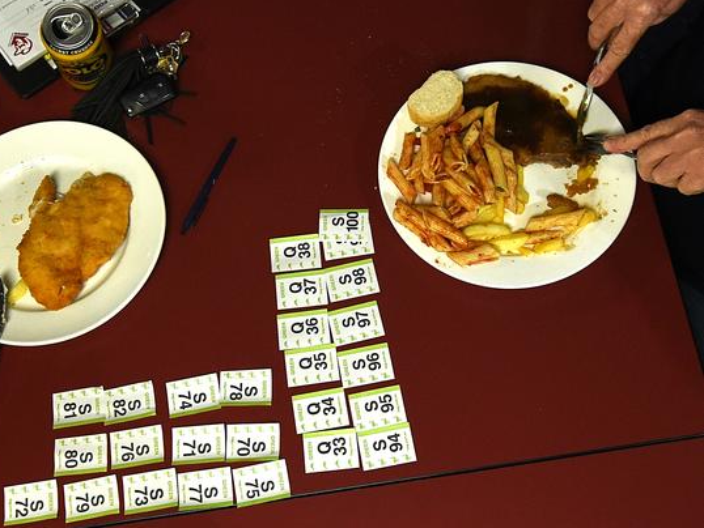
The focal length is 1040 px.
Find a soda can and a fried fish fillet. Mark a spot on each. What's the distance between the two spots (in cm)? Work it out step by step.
Soda can: pixel (76, 45), depth ≈ 115.3 cm
Fried fish fillet: pixel (72, 235), depth ≈ 114.7 cm
Offset in the image plane ≈ 21.1 cm
Depth offset = 115.3 − 114.7 = 0.6 cm
Total distance = √(offset in the image plane² + depth offset²) = √(21.1² + 0.6²) = 21.1 cm
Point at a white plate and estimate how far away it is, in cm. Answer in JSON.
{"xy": [537, 187], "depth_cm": 115.9}
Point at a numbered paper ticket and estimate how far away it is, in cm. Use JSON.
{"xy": [386, 446], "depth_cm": 107.4}
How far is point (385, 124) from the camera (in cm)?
120.9
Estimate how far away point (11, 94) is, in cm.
125.7
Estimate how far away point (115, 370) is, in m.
1.123
